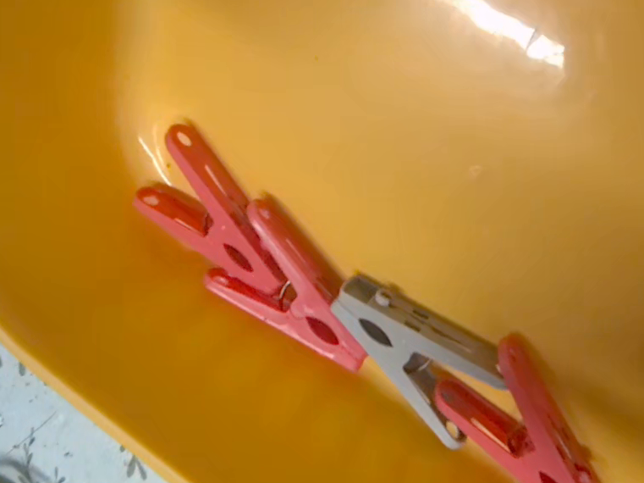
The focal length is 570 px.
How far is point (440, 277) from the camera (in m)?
0.161
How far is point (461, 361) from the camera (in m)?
0.160
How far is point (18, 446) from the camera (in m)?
0.213
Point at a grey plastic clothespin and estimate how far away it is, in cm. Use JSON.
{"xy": [408, 338], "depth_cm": 16.3}
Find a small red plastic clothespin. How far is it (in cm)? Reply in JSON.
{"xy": [211, 225], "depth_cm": 18.0}
